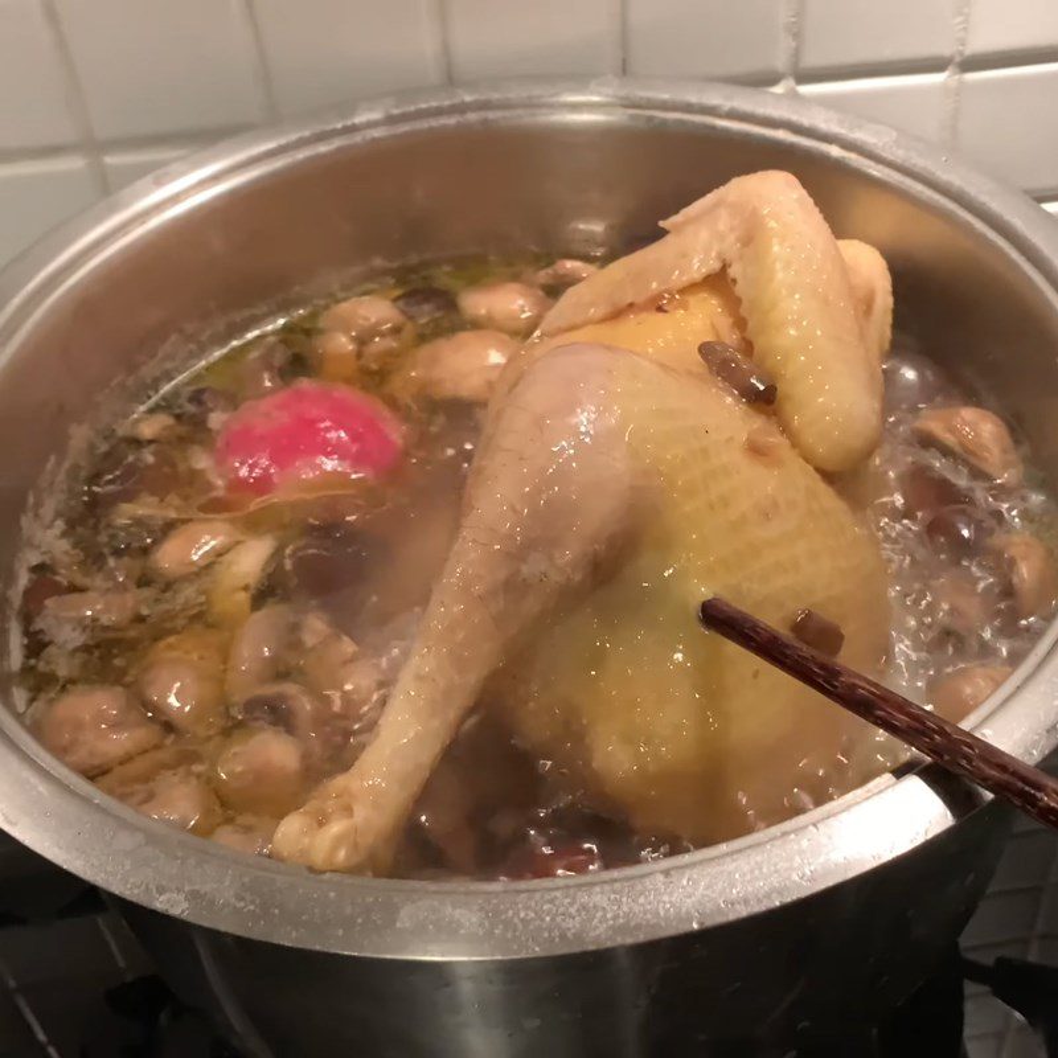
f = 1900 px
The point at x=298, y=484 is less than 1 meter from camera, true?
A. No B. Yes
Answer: B
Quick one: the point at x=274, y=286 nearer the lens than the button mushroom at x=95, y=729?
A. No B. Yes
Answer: A
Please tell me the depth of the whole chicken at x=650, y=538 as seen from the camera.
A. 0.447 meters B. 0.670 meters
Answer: A
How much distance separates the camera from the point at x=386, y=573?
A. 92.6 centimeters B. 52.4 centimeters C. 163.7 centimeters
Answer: B
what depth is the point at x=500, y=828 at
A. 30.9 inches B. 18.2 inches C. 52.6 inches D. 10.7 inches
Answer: B
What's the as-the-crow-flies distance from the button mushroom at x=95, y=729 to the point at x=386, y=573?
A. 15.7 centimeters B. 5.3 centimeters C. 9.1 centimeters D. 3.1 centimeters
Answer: C
